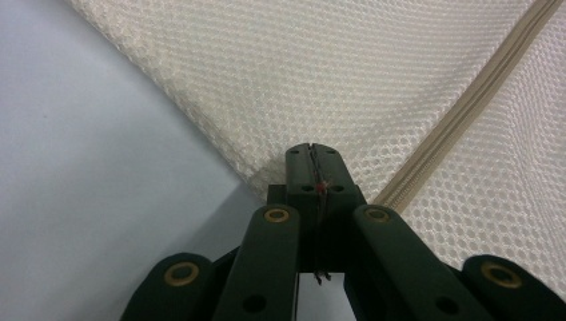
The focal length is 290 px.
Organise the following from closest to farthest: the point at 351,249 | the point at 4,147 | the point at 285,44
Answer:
the point at 351,249 → the point at 4,147 → the point at 285,44

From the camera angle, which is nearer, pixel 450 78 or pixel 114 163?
pixel 114 163

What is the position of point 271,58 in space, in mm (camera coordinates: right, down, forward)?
(-5, -43, 122)

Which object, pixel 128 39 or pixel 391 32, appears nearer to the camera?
pixel 128 39

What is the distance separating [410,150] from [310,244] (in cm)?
6.6

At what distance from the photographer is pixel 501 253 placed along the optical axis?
10.4cm

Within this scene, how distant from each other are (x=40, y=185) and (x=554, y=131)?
0.221 meters

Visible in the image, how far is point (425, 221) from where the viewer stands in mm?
102

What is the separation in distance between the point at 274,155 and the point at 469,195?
3.30 inches

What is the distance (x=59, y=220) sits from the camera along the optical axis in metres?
0.092

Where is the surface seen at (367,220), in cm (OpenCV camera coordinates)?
(2.0, 1.4, 6.8)

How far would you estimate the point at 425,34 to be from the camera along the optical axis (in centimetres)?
14.6

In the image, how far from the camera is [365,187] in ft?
0.318

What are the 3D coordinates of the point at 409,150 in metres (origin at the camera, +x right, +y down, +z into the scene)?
(0.051, -0.004, 0.117)

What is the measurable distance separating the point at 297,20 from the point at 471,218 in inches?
4.41

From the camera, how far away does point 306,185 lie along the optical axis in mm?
77

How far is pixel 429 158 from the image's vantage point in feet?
0.397

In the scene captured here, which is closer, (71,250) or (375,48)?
(71,250)

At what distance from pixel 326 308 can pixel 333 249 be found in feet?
0.121

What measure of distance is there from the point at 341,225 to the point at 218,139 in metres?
0.056

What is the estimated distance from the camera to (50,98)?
103 millimetres

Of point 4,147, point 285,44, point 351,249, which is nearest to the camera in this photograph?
point 351,249

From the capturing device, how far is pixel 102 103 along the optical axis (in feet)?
0.348
